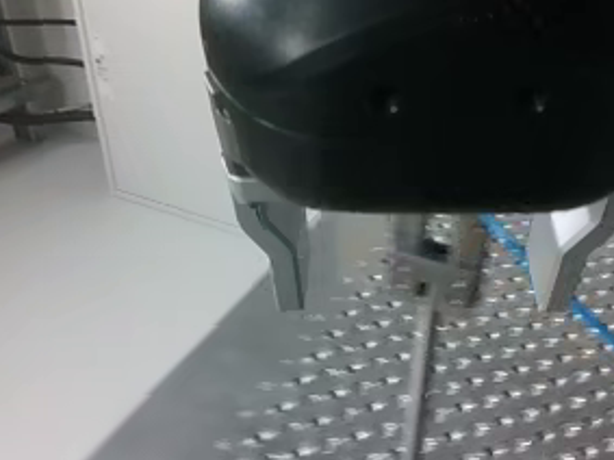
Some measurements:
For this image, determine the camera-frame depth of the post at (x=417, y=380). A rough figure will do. 25 centimeters
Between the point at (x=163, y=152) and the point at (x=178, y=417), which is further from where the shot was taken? the point at (x=163, y=152)
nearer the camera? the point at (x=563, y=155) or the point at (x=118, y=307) the point at (x=563, y=155)
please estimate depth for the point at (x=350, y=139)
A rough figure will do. 8 centimeters
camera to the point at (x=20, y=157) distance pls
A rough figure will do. 203 centimeters
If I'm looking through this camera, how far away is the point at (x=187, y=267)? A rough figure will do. 159 centimeters
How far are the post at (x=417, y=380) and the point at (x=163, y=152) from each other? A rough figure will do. 151 centimeters
